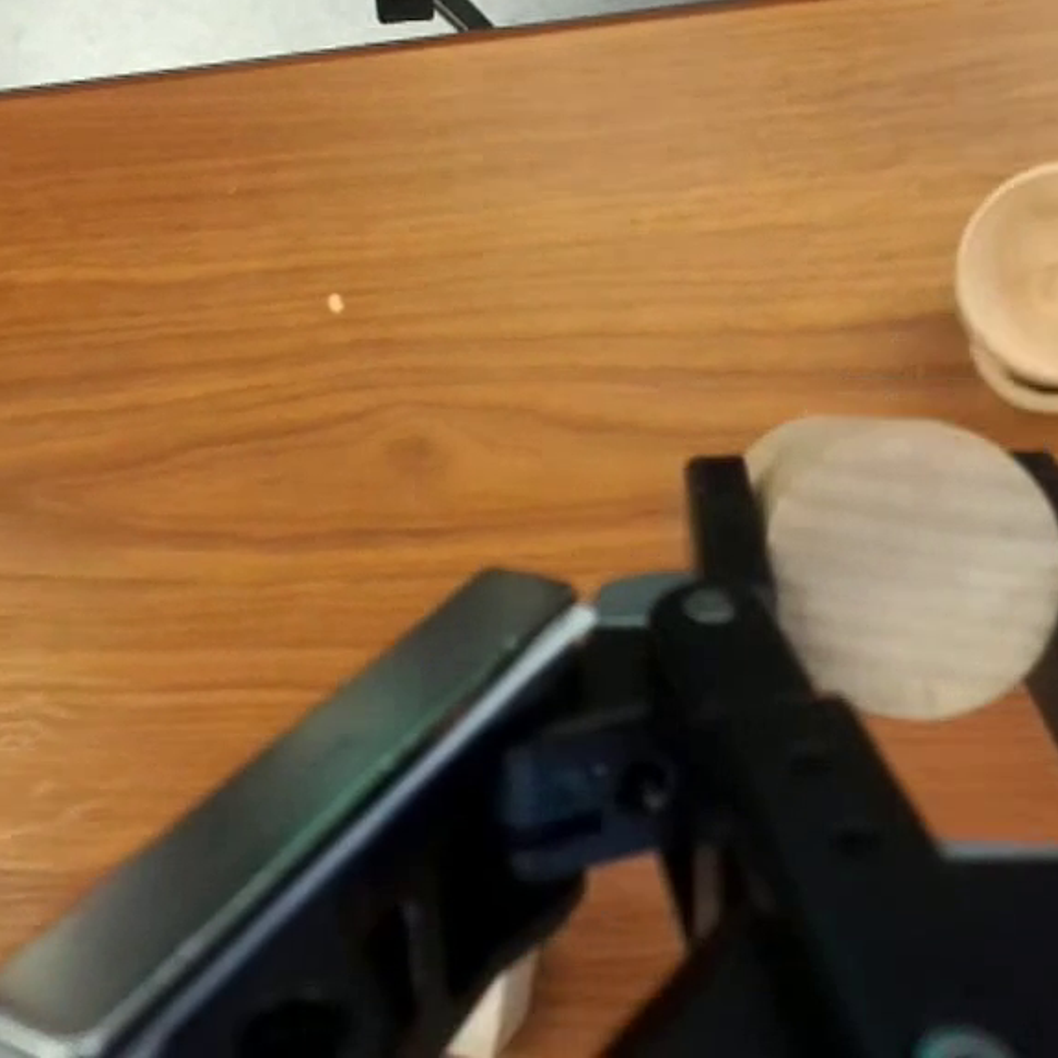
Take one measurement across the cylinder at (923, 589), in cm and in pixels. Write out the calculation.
Real span ≈ 3.1 cm
Endpoints: (886, 417), (952, 718)
Span in the image = √((952 − 886)² + (718 − 417)²) = 308 px
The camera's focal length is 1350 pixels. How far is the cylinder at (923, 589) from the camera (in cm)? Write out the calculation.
Depth = focal length × real span / span in the image = 1350 × 3.1 / 308 = 13.6 cm
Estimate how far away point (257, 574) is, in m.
0.390
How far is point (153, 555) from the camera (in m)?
0.397
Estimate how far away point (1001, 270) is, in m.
0.287
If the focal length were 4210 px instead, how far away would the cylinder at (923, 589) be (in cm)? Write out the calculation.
Depth = focal length × real span / span in the image = 4210 × 3.1 / 308 = 42.4 cm
